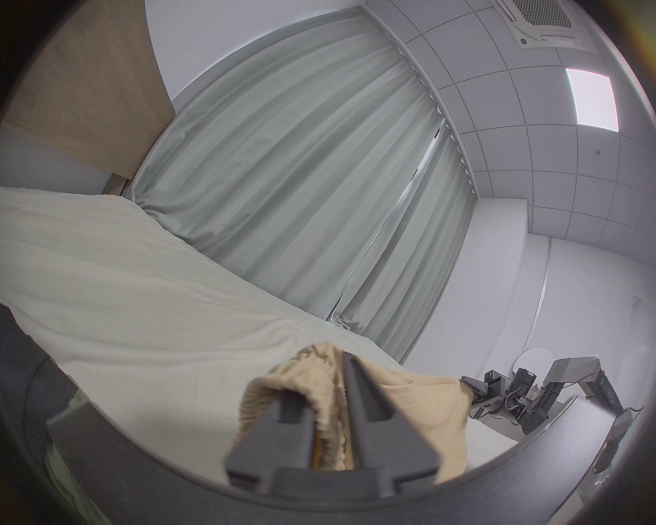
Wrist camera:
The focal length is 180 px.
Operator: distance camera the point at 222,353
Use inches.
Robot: Roughly 10.9 inches
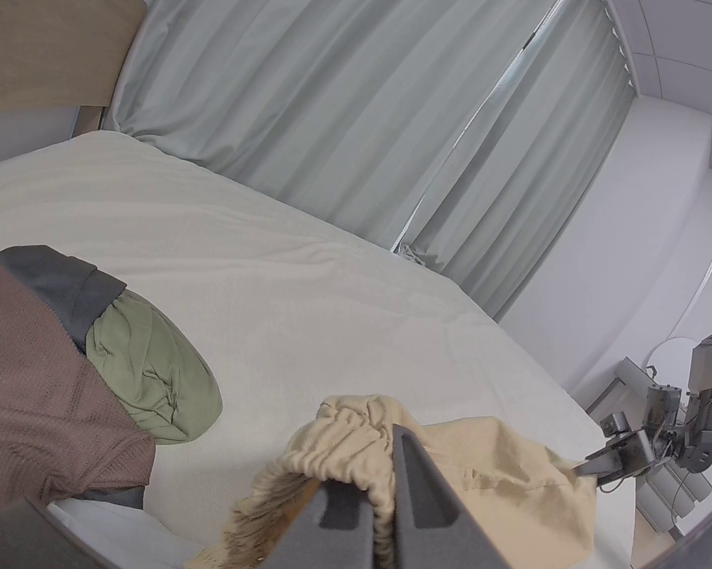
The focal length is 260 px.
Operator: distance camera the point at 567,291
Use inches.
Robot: Roughly 65.6 inches
